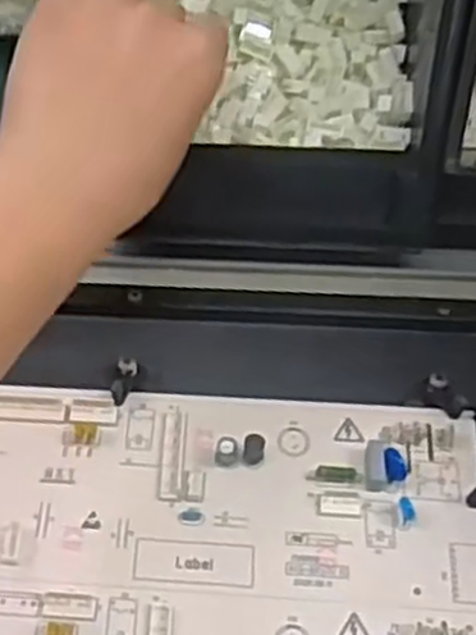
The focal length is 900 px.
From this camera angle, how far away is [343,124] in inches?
15.53

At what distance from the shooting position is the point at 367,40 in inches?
16.56

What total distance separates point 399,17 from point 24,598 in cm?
29.7

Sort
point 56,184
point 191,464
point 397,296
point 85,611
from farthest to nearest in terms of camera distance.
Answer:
1. point 397,296
2. point 191,464
3. point 85,611
4. point 56,184

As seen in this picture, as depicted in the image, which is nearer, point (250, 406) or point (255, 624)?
point (255, 624)

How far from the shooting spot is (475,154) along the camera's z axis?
17.87 inches

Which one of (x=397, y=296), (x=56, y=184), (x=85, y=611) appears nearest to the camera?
(x=56, y=184)

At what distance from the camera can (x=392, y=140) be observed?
0.394 meters

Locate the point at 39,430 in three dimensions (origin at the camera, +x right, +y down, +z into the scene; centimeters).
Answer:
(-8.5, 4.8, 37.6)

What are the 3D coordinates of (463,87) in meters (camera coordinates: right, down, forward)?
(0.087, -0.089, 0.367)

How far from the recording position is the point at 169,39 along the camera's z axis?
1.042ft

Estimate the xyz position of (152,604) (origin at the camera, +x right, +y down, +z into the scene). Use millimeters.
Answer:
(-33, 110, 339)

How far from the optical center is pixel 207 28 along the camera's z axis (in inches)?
12.77

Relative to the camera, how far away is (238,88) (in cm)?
42.4

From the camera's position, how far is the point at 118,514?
1.183 feet

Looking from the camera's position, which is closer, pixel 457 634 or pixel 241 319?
pixel 457 634

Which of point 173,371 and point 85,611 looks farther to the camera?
point 173,371

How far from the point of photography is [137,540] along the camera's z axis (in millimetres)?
355

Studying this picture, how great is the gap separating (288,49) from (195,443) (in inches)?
7.37

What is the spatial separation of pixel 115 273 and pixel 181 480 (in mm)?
105

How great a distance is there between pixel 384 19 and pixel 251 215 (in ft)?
0.357

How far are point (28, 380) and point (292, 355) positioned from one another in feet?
0.380

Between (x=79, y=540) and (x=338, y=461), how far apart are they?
11.1 centimetres
